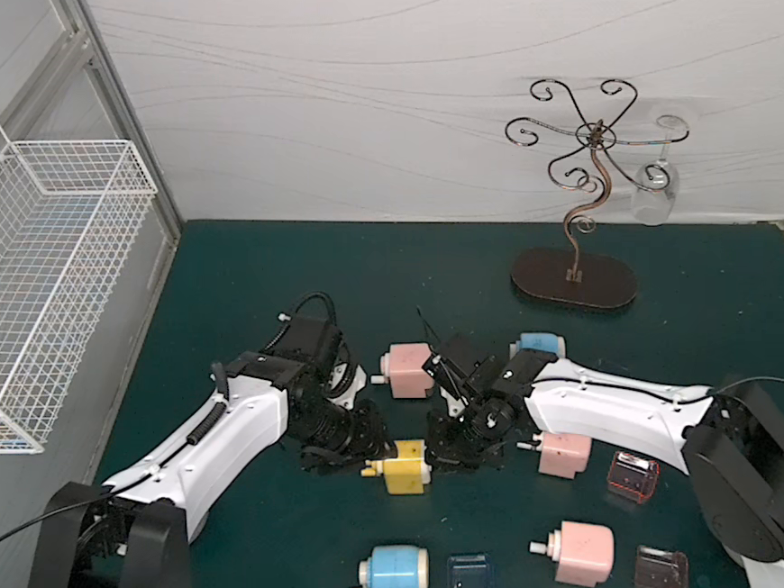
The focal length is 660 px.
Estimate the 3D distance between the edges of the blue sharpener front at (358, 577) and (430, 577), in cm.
8.4
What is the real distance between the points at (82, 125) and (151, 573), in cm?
78.6
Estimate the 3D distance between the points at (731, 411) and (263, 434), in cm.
41.0
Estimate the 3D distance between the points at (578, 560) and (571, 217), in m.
0.504
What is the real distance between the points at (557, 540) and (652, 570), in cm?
14.5
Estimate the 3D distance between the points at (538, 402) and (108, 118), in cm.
84.4
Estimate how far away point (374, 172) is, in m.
1.165
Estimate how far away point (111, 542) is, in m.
0.476
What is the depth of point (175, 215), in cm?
122.4
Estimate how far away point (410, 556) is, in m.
0.776
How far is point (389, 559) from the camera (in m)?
0.770
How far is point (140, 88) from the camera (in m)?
1.039
